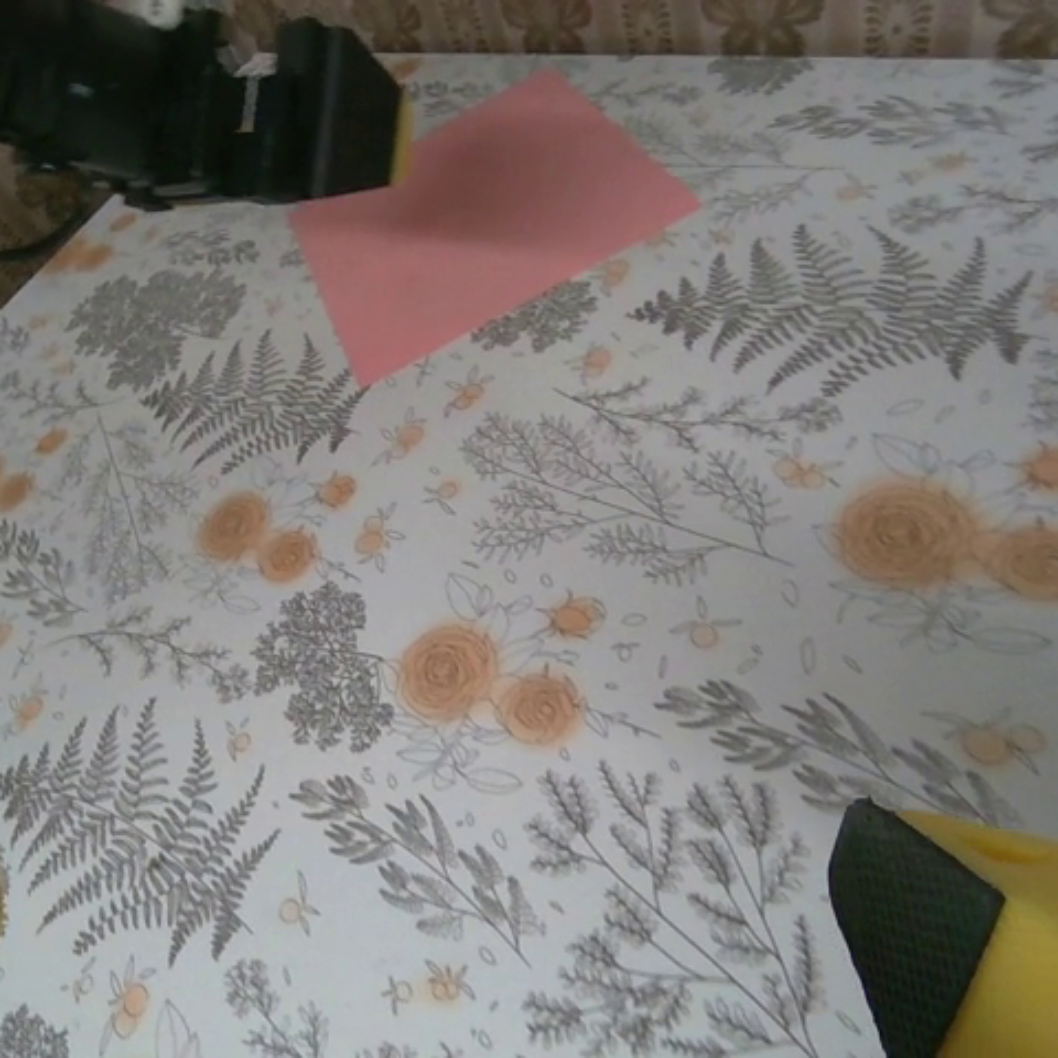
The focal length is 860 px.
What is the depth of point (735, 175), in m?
0.435
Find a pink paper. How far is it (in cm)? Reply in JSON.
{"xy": [530, 188], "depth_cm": 49.2}
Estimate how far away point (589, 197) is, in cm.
46.8
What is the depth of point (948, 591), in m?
0.286
